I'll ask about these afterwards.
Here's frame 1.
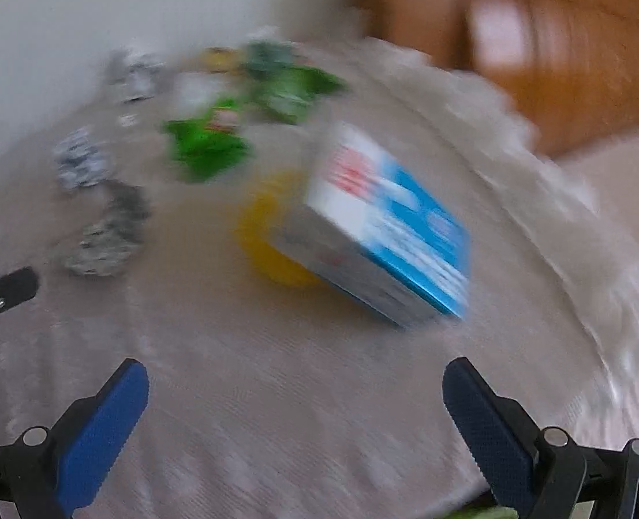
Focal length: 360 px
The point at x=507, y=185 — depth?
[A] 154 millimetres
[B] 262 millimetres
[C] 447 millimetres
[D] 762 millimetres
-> B
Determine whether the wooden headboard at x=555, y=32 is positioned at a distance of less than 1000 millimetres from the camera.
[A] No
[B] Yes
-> B
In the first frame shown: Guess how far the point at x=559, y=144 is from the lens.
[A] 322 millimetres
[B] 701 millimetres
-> B
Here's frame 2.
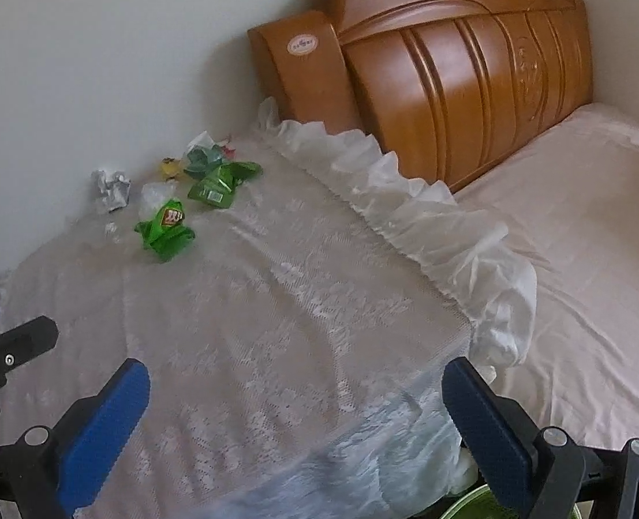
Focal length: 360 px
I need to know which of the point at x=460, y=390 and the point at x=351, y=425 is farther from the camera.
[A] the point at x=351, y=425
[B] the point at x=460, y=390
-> A
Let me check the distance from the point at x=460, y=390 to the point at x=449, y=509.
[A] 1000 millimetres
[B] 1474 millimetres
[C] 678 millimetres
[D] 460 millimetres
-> D
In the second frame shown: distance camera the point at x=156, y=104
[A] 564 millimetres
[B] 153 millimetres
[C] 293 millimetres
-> A
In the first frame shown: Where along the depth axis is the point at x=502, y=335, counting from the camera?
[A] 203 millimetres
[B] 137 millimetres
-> A
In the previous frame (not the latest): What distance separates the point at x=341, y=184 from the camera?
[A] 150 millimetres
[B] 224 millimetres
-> A
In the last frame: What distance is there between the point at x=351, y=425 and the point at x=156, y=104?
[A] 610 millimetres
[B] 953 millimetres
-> A
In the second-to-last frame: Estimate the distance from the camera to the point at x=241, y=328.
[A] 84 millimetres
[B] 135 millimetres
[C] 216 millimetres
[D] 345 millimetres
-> C
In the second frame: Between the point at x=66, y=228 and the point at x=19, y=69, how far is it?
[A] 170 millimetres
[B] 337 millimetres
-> B
